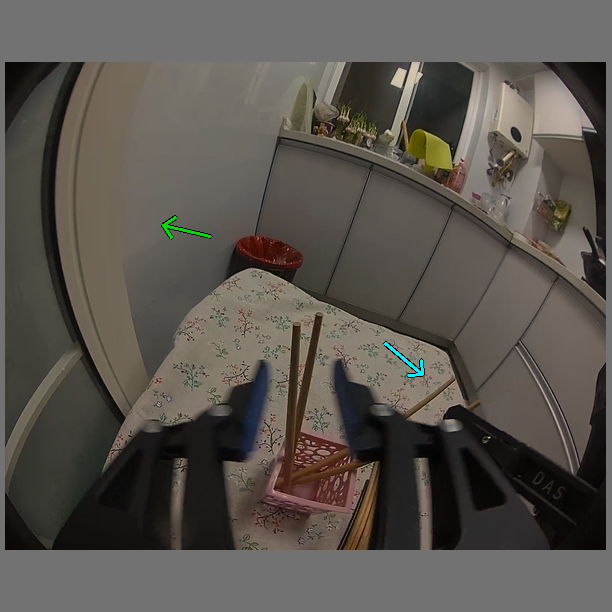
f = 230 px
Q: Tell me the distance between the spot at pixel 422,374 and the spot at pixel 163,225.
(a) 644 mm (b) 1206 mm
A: (a) 644 mm
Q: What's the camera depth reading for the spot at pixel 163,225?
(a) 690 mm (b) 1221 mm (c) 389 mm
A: (c) 389 mm
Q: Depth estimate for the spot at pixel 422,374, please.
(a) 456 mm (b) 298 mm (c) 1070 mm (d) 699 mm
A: (a) 456 mm
